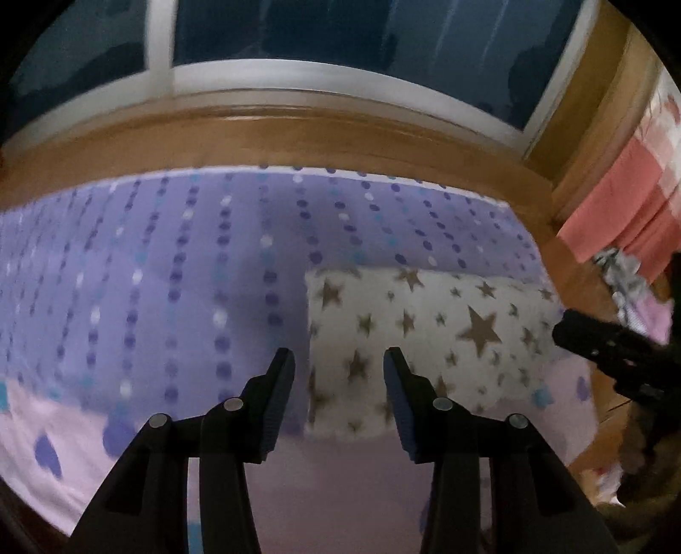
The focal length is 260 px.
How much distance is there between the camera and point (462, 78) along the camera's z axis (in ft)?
0.89

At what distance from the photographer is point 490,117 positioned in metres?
0.33

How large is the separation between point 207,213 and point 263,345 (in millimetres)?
134

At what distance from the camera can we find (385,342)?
177mm

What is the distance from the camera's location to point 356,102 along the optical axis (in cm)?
28.6

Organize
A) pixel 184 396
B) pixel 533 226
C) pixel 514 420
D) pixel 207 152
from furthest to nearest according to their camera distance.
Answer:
pixel 533 226
pixel 207 152
pixel 184 396
pixel 514 420

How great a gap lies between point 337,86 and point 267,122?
0.440ft

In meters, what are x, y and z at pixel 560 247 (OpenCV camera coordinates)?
(0.440, -0.079, 0.379)

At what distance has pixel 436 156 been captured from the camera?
11.31 inches

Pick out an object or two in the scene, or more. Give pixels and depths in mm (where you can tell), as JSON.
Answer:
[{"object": "wooden ledge", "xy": [298, 137], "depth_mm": 239}, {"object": "purple dotted sheet", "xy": [170, 264], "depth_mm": 176}, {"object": "pink cloth", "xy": [617, 200]}]

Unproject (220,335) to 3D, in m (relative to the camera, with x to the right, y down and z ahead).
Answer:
(-0.082, 0.033, 0.163)

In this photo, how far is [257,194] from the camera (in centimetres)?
23.3

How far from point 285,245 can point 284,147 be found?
12.2 centimetres

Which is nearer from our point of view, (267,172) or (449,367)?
(449,367)

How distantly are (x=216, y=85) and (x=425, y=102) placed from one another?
0.30m

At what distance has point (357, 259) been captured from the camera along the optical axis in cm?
21.6

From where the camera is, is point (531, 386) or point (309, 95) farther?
point (309, 95)

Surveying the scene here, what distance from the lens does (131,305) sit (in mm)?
152
